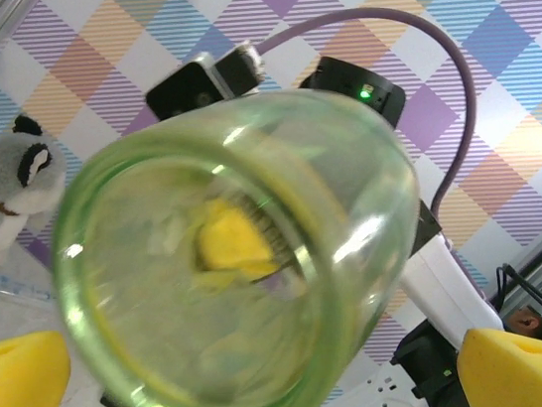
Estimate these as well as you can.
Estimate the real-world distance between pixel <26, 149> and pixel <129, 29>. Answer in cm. Roughly 33 cm.
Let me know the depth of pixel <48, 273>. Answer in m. Roughly 0.66 m.
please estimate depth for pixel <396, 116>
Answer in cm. Roughly 29 cm.
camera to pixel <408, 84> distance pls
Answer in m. Roughly 0.70 m.
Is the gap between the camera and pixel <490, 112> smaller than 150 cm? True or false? True.
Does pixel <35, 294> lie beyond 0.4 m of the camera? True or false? True.
